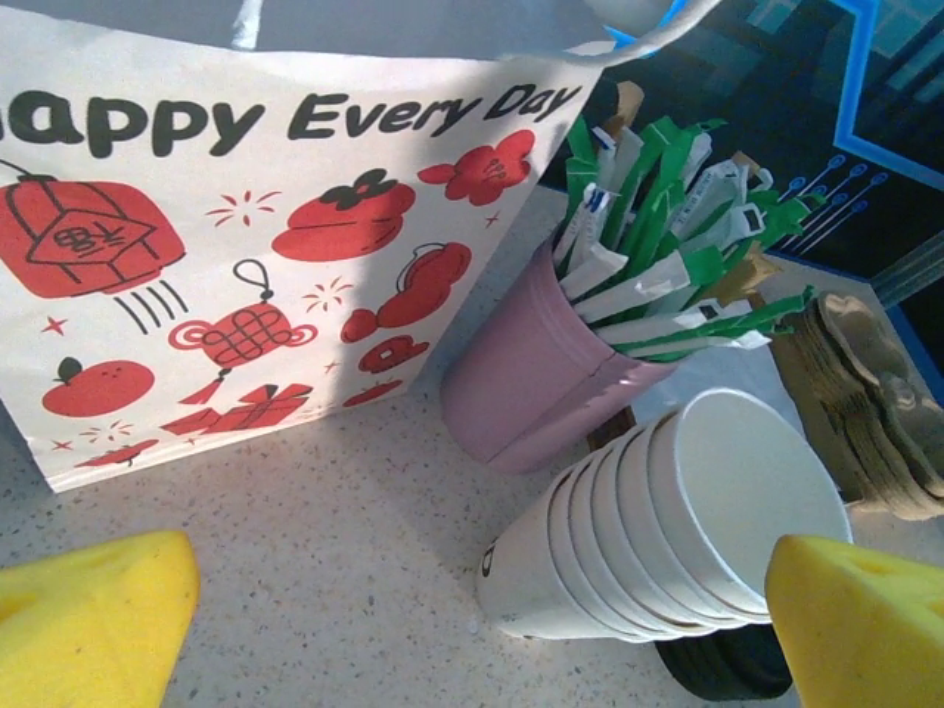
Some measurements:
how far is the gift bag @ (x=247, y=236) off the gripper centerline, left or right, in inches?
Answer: left: 3.1
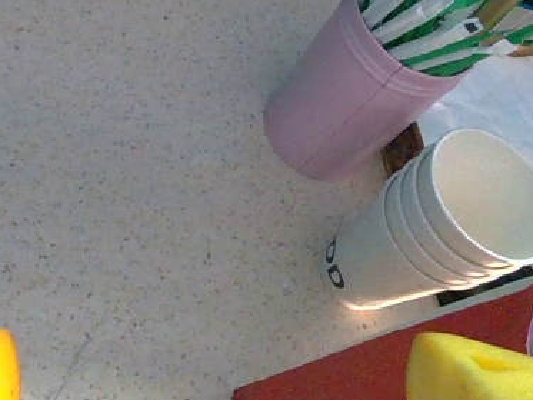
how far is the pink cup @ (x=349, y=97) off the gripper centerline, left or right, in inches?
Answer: right: 3.9
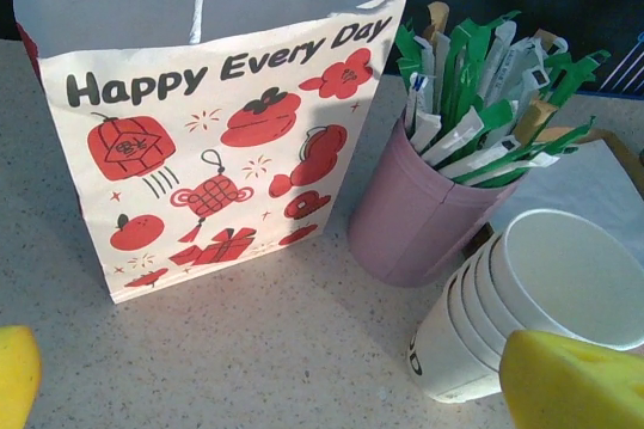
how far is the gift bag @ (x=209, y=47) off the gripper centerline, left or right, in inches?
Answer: left: 1.1
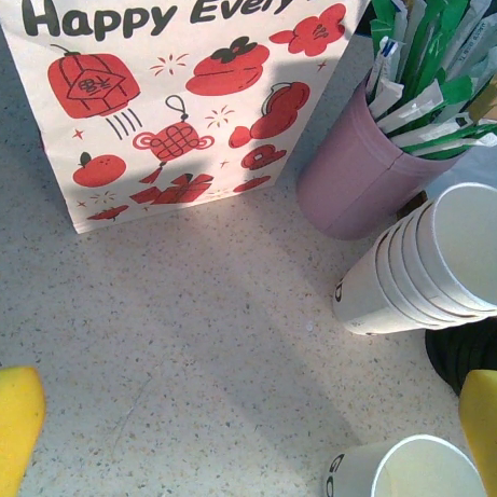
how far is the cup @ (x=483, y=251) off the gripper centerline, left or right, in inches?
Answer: right: 6.7
